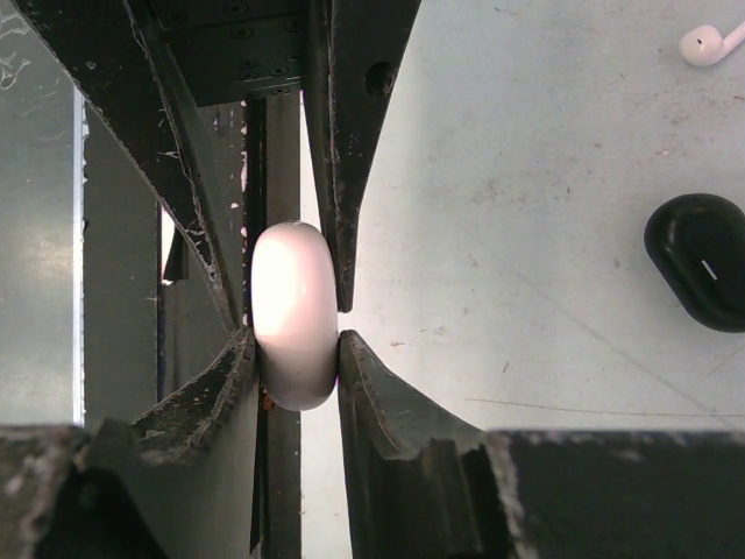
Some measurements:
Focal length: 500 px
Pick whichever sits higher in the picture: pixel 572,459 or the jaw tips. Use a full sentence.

In the picture, the jaw tips appear higher than pixel 572,459.

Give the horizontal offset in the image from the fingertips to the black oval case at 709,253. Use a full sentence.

Laterally, the black oval case at 709,253 lies away from the gripper tips by 18.1cm to the right.

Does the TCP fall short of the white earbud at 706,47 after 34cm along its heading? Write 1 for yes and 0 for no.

0

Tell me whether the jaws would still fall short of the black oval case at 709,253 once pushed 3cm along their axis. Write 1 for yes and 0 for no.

1

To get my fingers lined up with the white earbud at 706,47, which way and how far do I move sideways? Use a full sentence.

The side-to-side move that centers the gripper on the white earbud at 706,47 is 18.9cm to the right.

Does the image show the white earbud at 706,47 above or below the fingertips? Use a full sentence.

The white earbud at 706,47 appears above the fingertips in the image.

